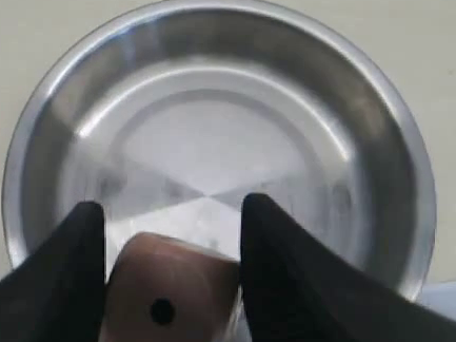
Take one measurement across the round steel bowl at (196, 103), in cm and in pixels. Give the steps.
Real span ≈ 17.8 cm
Edges: (18, 122), (426, 156)
Apparent span = √((426 - 18)² + (156 - 122)²) = 409 px
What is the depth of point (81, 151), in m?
0.273
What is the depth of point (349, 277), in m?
0.079
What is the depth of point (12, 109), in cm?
29.1
